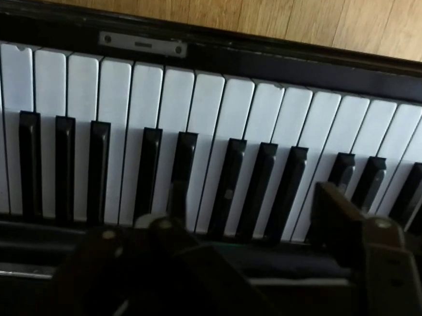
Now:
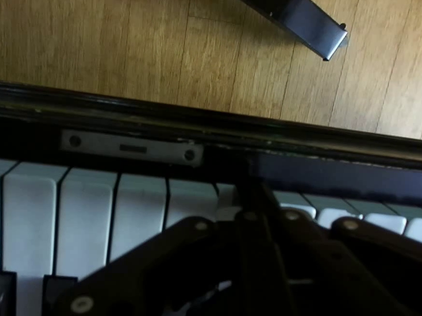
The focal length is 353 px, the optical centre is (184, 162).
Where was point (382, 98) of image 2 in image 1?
[381, 34]
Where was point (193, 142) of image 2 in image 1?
[180, 41]
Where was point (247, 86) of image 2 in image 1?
[252, 21]
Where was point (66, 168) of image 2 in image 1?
[102, 56]
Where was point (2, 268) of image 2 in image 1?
[67, 115]
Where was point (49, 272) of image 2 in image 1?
[94, 119]
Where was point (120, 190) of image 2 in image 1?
[135, 71]
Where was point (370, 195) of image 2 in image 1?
[296, 81]
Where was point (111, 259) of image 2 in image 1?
[130, 113]
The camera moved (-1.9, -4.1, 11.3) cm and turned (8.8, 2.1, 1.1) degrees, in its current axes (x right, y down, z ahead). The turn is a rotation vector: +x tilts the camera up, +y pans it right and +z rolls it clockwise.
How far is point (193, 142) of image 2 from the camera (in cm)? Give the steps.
In image 1: (180, 41)
Lens distortion: small
Corrected for the turn = (180, 41) rotated by (-8.8, -2.1, -1.1) degrees = (166, 99)
Disparity in y = 99 − 142 = -43 px
Pixels from centre = 99 − 162 = -63 px
Depth = (focal length × move down − pixels from centre × move ahead) / disparity = (353 × (-4.1) − (-63) × 11.3) / (-43) = (-1447.3 − (-711.9)) / (-43) = -735.4 / (-43) = 17.1 cm
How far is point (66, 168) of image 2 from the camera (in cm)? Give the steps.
In image 1: (102, 56)
Lens distortion: small
Corrected for the turn = (102, 56) rotated by (-8.8, -2.1, -1.1) degrees = (90, 114)
Disparity in y = 114 − 168 = -54 px
Pixels from centre = 114 − 162 = -48 px
Depth = (focal length × move down − pixels from centre × move ahead) / disparity = (353 × (-4.1) − (-48) × 11.3) / (-54) = (-1447.3 − (-542.4)) / (-54) = -904.9 / (-54) = 16.8 cm
